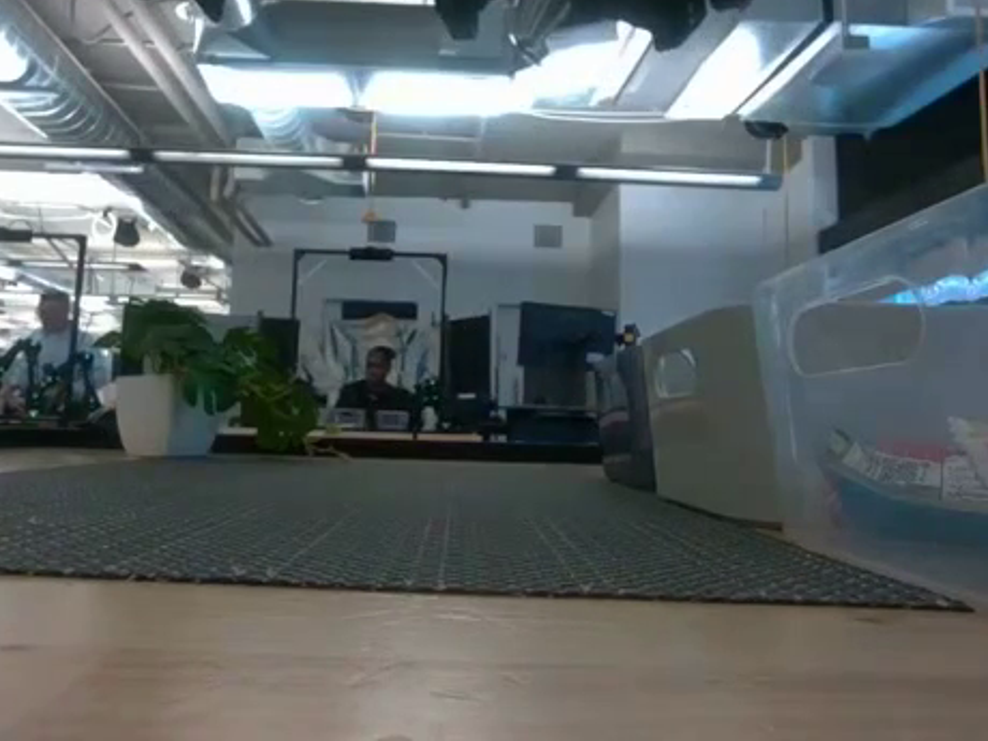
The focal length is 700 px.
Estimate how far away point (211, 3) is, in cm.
36.5
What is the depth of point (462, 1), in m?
0.43
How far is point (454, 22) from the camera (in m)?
0.40
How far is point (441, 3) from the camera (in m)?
0.40
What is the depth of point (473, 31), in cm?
41.1
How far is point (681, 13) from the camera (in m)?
0.40
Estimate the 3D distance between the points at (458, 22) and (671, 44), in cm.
12.4
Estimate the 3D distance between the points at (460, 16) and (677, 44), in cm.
12.7
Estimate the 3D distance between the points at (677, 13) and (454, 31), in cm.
13.0
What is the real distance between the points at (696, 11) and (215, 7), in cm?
25.9
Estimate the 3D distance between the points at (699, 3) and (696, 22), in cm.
1.0
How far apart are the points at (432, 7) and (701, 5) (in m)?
0.15
